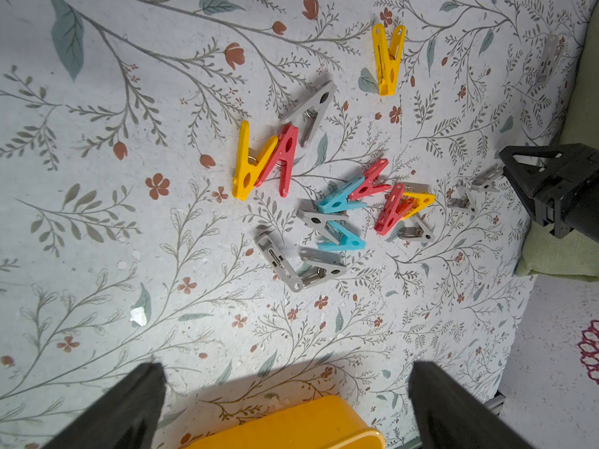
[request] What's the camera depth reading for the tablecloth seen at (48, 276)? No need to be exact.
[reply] around 0.18 m
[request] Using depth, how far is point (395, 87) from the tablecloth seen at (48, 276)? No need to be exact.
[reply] around 0.31 m
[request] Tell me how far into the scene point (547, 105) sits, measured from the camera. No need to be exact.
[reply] around 0.42 m
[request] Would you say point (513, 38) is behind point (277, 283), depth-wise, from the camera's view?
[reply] yes
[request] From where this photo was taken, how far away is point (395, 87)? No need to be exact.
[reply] around 0.26 m
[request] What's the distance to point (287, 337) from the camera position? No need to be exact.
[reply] around 0.29 m
